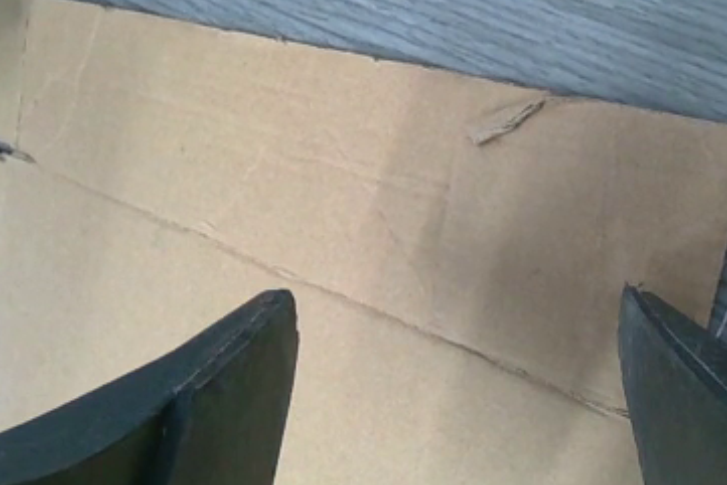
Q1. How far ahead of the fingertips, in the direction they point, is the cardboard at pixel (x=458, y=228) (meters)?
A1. 0.027 meters

